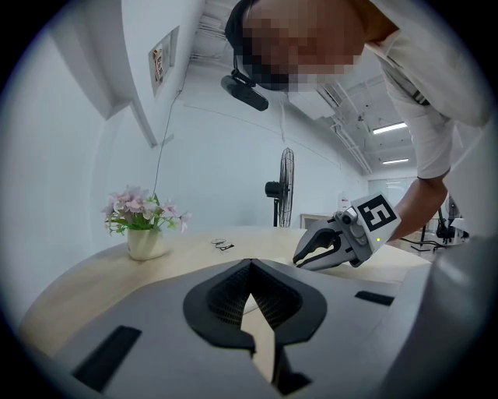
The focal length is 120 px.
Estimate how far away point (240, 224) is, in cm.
150.4
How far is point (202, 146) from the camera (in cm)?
128.8
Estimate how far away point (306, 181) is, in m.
2.116
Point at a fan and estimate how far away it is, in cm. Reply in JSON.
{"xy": [281, 190], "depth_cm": 101.1}
